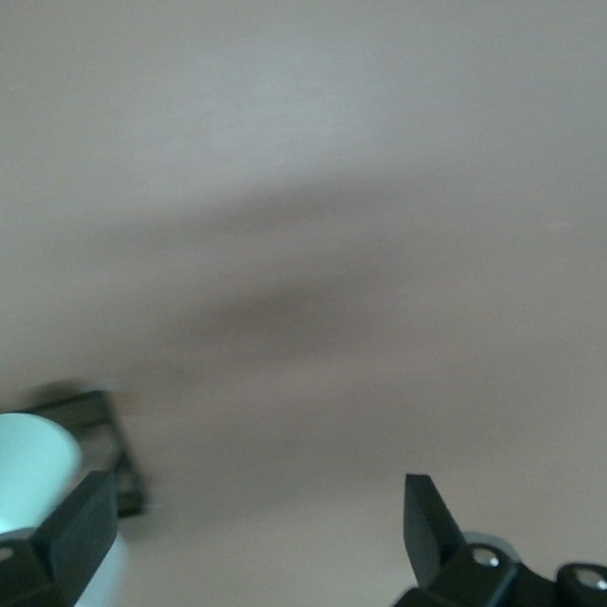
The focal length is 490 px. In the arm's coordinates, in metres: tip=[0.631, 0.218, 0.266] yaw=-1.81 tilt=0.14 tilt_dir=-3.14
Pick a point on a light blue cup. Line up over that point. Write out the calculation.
Light blue cup: at (19, 465)
Spot straight below the gripper: (270, 297)
Gap right in the picture ≈ -0.172 m
Gap up in the picture ≈ -0.088 m
Picture right, in the arm's axes = (cos(yaw), sin(yaw)) = (cos(-1.81), sin(-1.81)) = (-0.237, -0.972)
Picture up, in the arm's axes = (-sin(yaw), cos(yaw)) = (0.972, -0.237)
Move = gap right × picture right + gap up × picture up = -0.172 × (-0.237, -0.972) + (-0.088) × (0.972, -0.237) = (-0.045, 0.188) m
Target = tip + move = (0.631, 0.218) + (-0.045, 0.188) = (0.586, 0.406) m
Length of the move = √((-0.045)² + 0.188²) = 0.193 m
Lined up to begin with (within 0.02 m)? 0.193 ≥ 0.02, so no
